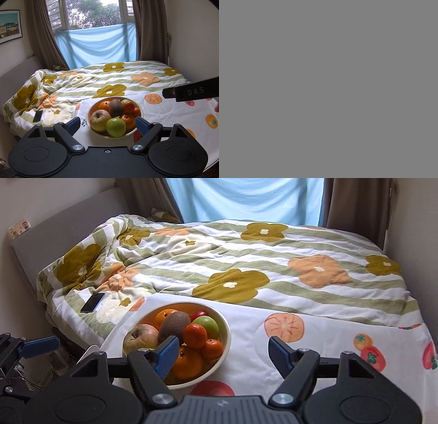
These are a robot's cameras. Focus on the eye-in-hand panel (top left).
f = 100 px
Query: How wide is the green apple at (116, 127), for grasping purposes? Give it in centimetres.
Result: 5.4 cm, roughly.
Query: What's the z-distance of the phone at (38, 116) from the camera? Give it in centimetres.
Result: Close to 67.7 cm.
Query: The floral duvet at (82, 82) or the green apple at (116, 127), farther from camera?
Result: That's the floral duvet.
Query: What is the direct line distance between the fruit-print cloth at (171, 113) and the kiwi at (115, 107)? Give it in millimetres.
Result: Close to 232 mm.
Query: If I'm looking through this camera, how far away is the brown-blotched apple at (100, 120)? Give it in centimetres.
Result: The depth is 29.0 cm.
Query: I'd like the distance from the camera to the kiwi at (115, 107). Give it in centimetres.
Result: 32.1 cm from the camera.
